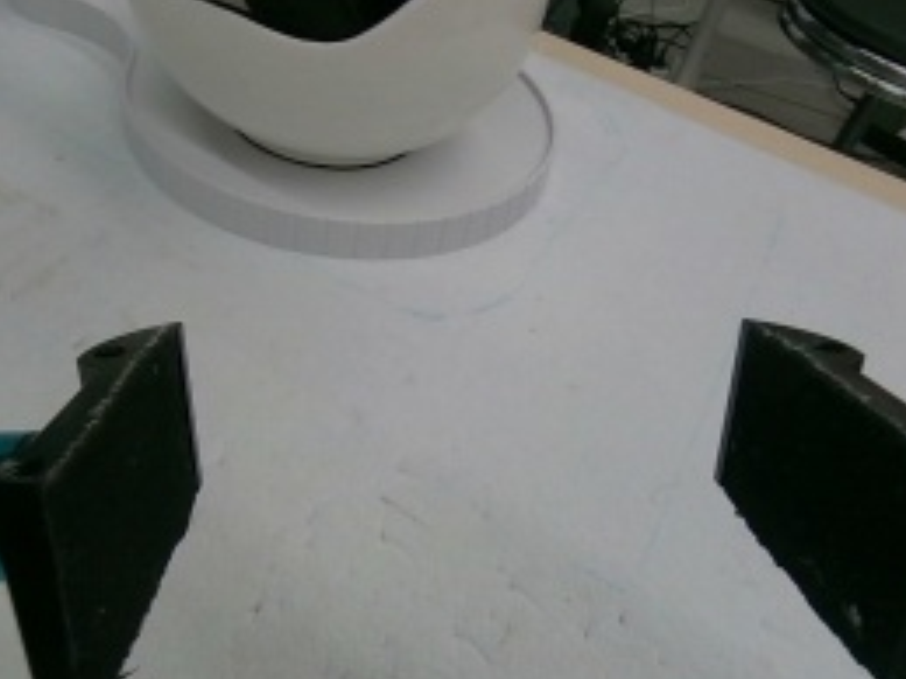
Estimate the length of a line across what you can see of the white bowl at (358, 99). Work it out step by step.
True span ~ 10.3 cm
Edge pixels: (176, 78), (508, 78)
Span in pixels = 508 - 176 = 332 px
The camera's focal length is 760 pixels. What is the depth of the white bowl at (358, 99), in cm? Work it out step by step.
Distance from the camera = focal length * true span / span in pixels = 760 * 10.3 / 332 = 23.6 cm
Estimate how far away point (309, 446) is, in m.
0.202
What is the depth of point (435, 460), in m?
0.205
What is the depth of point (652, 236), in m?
0.289
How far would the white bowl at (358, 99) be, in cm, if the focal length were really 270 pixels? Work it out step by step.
Distance from the camera = focal length * true span / span in pixels = 270 * 10.3 / 332 = 8.4 cm
